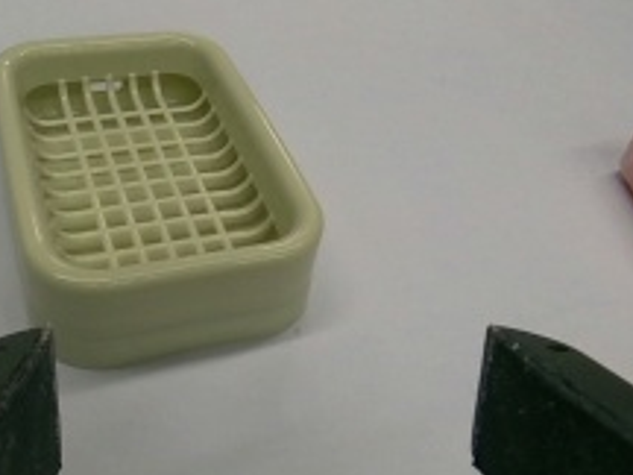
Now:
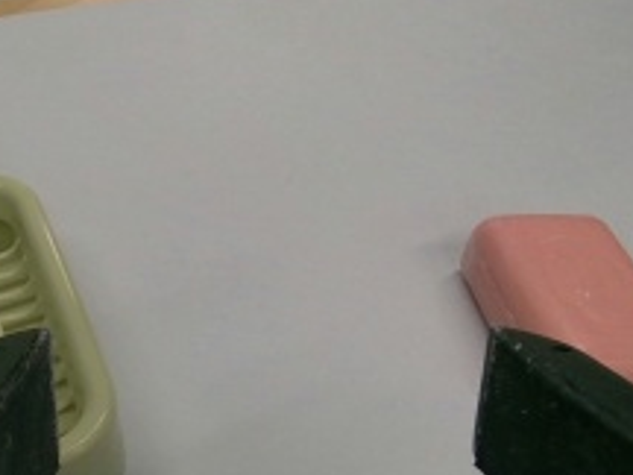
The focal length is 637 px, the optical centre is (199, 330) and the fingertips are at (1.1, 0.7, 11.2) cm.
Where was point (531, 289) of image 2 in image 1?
out of view
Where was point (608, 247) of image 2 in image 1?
out of view
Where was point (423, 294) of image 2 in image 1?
[582, 186]
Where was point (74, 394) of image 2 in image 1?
[277, 218]
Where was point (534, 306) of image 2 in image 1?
out of view
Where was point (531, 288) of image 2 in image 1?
out of view
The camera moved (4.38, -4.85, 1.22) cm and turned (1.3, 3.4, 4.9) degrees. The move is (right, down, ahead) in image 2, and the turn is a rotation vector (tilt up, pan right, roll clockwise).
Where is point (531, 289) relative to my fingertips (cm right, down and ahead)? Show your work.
Same point in image 1: out of view, so can't triangulate
Depth ≈ 21.4 cm
Right of the camera = (x − centre x) × depth ÷ focal length = (531 − 199) × 21.4 ÷ 637 = 11.2 cm
Down from the camera = (y − centre y) × depth ÷ focal length = (289 − 330) × 21.4 ÷ 637 = -1.4 cm
From the fingertips = (right, down, depth) − fingertips = (11.2, -1.4, 21.4) − (1.1, 0.7, 11.2) = (10.1, -2.1, 10.2) cm
Would the fingertips close on that exact spot? no
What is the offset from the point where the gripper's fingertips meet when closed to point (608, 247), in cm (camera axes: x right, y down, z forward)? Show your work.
Same point in image 1: out of view, so can't triangulate
Depth ≈ 22.9 cm
Right of the camera ≈ 14.9 cm
Down from the camera ≈ -3.0 cm
From the fingertips = (right, down, depth) − fingertips = (14.9, -3.0, 22.9) − (1.1, 0.7, 11.2) = (13.8, -3.7, 11.7) cm
Would the fingertips close on that exact spot? no
